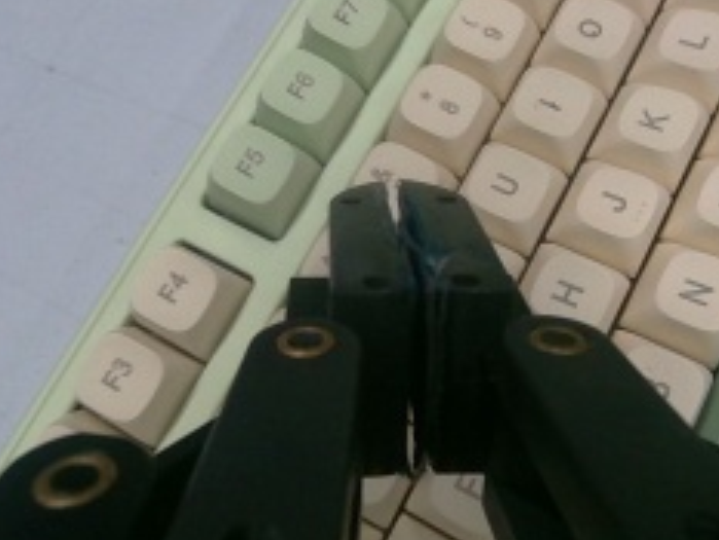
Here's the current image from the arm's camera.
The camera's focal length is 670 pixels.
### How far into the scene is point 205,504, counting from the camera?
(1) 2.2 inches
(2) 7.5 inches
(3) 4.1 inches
(1)

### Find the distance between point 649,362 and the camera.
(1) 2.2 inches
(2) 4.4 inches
(2)

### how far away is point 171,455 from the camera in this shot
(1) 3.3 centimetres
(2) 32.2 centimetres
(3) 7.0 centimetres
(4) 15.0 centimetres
(3)

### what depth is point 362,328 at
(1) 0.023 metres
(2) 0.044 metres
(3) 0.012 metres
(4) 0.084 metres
(4)

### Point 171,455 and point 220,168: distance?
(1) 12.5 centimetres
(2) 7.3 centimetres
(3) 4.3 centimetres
(2)

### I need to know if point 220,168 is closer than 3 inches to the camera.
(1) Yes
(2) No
(2)

